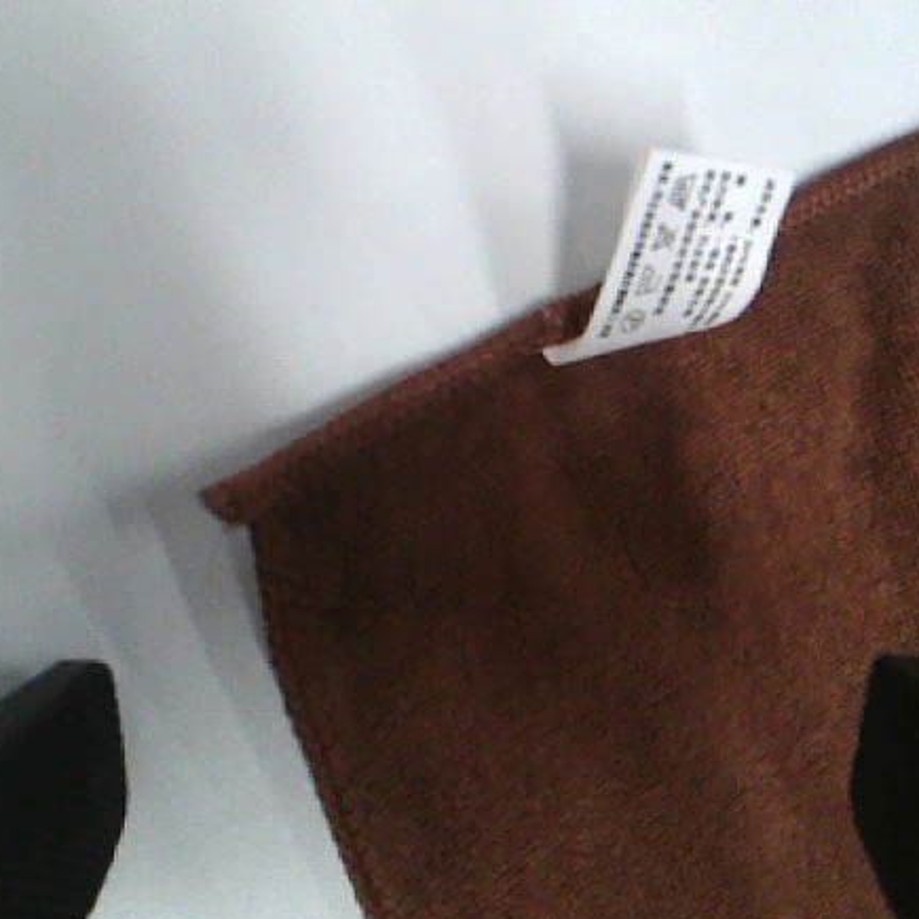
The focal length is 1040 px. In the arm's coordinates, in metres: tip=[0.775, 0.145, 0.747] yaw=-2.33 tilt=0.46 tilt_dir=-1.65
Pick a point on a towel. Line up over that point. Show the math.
Towel: pixel (662, 636)
Where the gripper would land: (429, 686)
Error right in the picture: about 0.036 m
Error up in the picture: about 0.004 m
Picture right, in the arm's axes = (cos(yaw), sin(yaw)) = (cos(-2.33), sin(-2.33)) = (-0.688, -0.725)
Picture up, in the arm's axes = (-sin(yaw), cos(yaw)) = (0.725, -0.688)
Move = error right * picture right + error up * picture up = 0.036 * (-0.688, -0.725) + 0.004 * (0.725, -0.688) = (-0.022, -0.029) m
Goal = tip + move = (0.775, 0.145) + (-0.022, -0.029) = (0.753, 0.116) m
Length of the move = sqrt((-0.022)^2 + (-0.029)^2) = 0.036 m
Lined up before the move (within 0.02 m)? 0.036 >= 0.02, so no
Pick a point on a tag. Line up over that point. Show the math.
Tag: pixel (683, 254)
Where the gripper would land: (429, 686)
Error right in the picture: about 0.035 m
Error up in the picture: about 0.059 m
Picture right, in the arm's axes = (cos(yaw), sin(yaw)) = (cos(-2.33), sin(-2.33)) = (-0.688, -0.725)
Picture up, in the arm's axes = (-sin(yaw), cos(yaw)) = (0.725, -0.688)
Move = error right * picture right + error up * picture up = 0.035 * (-0.688, -0.725) + 0.059 * (0.725, -0.688) = (0.019, -0.066) m
Goal = tip + move = (0.775, 0.145) + (0.019, -0.066) = (0.794, 0.079) m
Length of the move = sqrt(0.019^2 + (-0.066)^2) = 0.069 m
Lined up before the move (within 0.02 m)? 0.069 >= 0.02, so no
